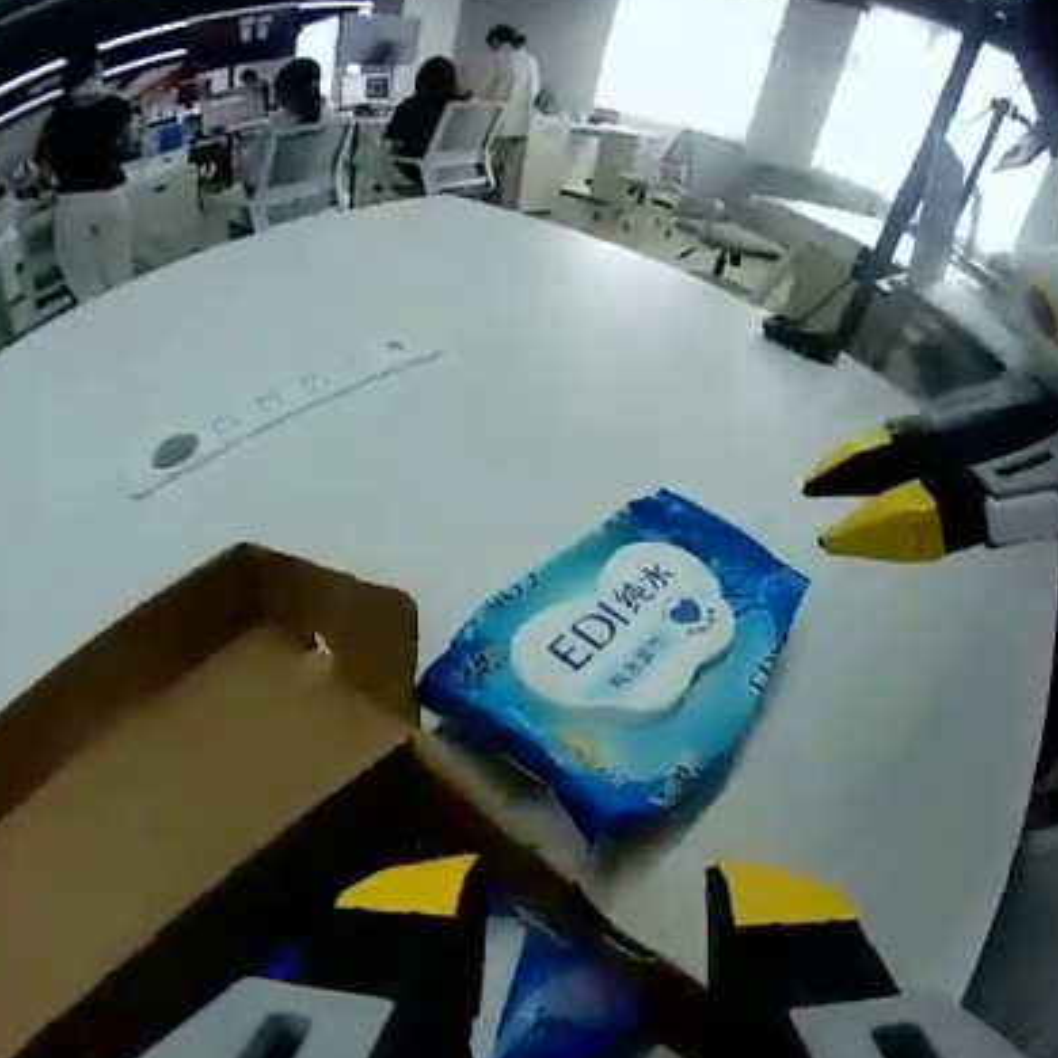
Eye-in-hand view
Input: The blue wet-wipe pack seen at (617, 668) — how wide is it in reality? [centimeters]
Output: It's about 11.8 cm across.
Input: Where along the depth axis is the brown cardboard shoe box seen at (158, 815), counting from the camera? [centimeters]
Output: Roughly 13.8 cm from the viewpoint.
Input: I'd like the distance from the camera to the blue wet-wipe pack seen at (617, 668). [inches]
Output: Around 9.3 in.
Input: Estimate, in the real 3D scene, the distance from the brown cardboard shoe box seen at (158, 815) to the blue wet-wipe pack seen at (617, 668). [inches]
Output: 7.3 in
